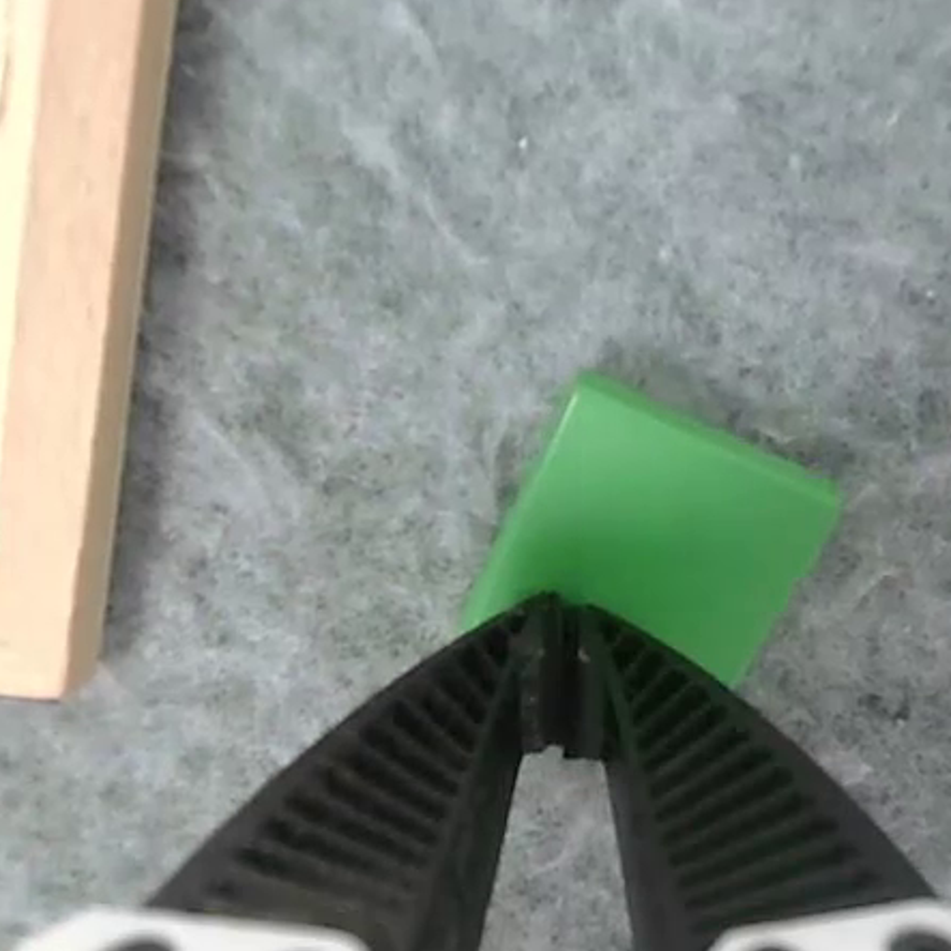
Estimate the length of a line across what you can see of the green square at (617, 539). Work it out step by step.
Physical size ≈ 3.5 cm
Edge pixels: (520, 493), (778, 615)
Size in the image = sqrt((778 - 520)^2 + (615 - 493)^2) = 285 px
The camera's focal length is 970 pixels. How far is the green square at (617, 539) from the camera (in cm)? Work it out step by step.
Distance from the camera = focal length * physical size / size in the image = 970 * 3.5 / 285 = 11.9 cm
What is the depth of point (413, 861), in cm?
8.3
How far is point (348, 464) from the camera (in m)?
0.119
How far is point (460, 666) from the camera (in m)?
0.105
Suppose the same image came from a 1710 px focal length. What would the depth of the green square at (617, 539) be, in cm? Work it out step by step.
Distance from the camera = focal length * physical size / size in the image = 1710 * 3.5 / 285 = 21.0 cm
